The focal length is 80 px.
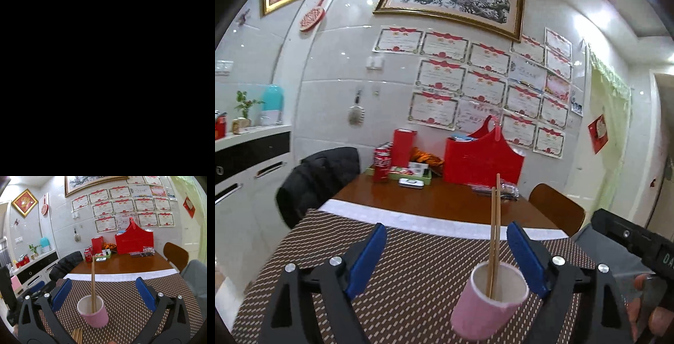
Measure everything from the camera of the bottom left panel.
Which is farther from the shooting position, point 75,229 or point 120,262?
point 75,229

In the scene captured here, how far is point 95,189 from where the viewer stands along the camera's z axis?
30.95 inches

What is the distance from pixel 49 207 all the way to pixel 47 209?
8.1cm

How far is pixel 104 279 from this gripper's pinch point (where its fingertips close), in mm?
356

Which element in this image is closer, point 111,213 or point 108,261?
point 108,261

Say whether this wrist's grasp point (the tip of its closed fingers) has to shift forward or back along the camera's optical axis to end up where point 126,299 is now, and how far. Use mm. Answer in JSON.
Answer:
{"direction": "forward", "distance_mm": 170}

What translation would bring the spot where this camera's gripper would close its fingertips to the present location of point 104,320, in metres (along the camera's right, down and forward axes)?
(-0.001, 0.164, 0.058)

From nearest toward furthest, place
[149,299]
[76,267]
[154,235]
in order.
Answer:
[149,299] → [76,267] → [154,235]

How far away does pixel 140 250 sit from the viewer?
76.7 centimetres

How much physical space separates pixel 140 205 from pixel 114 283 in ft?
3.02

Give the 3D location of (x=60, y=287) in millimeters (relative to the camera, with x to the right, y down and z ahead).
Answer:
(-53, 39, 80)

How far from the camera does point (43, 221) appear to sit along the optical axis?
43.25 inches

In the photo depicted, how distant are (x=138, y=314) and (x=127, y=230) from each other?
2.283 ft

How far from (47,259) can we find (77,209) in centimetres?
90.6

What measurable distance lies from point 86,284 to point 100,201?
95.0cm

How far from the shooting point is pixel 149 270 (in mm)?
453

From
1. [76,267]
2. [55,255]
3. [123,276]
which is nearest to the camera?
[123,276]

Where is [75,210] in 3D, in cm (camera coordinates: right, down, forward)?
(-41.0, -64.7, 95.5)

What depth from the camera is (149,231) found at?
2.232 feet

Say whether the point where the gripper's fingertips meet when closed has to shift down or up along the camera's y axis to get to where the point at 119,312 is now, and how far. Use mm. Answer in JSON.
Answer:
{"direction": "down", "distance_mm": 182}

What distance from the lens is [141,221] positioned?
0.83 metres

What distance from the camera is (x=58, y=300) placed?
0.07m

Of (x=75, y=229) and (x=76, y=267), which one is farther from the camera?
(x=75, y=229)

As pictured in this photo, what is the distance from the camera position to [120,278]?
1.456ft

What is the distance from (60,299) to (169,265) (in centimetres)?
61.8

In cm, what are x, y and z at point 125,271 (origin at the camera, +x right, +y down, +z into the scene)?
(14.3, 10.6, 52.0)

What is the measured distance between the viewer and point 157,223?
0.78 m
